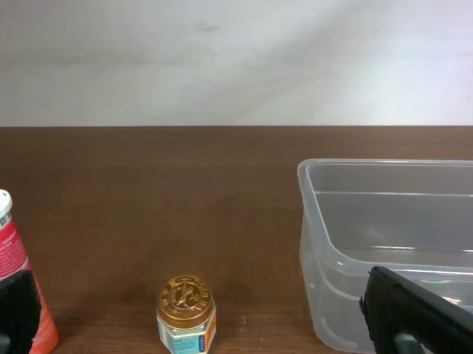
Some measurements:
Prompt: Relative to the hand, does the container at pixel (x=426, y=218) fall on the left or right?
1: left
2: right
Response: 2

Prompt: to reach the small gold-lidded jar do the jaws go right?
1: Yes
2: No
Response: 2

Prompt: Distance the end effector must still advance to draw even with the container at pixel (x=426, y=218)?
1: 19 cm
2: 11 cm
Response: 1

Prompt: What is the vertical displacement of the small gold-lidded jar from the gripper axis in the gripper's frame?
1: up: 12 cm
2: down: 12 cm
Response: 2

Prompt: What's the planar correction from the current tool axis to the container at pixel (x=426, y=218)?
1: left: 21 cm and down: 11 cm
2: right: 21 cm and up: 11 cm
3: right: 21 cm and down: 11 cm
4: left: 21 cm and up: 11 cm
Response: 3

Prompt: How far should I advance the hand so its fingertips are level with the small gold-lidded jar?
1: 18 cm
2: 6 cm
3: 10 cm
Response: 3

